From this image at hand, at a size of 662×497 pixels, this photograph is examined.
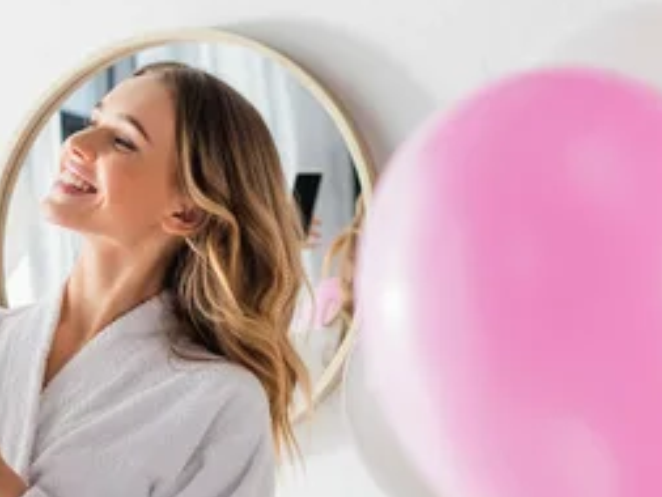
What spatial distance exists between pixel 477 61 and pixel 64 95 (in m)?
0.54

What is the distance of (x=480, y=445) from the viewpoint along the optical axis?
3.86 ft

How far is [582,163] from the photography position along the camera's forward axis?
3.84ft

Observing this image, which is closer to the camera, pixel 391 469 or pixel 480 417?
pixel 480 417

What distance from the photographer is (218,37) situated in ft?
7.54

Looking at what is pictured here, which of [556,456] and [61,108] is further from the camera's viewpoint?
[61,108]

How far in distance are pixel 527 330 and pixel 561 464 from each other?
0.27 feet

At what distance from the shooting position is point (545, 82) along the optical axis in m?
1.22

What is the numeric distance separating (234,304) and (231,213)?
0.09m

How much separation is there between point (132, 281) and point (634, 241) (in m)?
0.87

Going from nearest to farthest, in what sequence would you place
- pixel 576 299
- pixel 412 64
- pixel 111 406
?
pixel 576 299
pixel 111 406
pixel 412 64

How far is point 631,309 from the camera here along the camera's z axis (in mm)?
1158

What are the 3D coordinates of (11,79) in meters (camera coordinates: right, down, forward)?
(-0.40, -0.21, 2.51)

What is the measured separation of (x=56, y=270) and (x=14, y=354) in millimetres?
484

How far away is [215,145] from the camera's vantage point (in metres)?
1.95

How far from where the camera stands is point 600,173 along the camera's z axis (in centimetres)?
117

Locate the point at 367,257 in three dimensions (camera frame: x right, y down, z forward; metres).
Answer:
(0.02, 0.01, 1.25)

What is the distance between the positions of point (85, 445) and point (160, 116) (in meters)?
0.35

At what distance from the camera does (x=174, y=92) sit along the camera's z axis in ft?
6.42

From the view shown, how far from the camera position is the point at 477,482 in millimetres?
1193

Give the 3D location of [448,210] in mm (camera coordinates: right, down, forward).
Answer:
(69, -22, 1177)

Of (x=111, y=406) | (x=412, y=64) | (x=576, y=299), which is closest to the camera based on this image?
(x=576, y=299)

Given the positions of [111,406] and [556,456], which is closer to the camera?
[556,456]
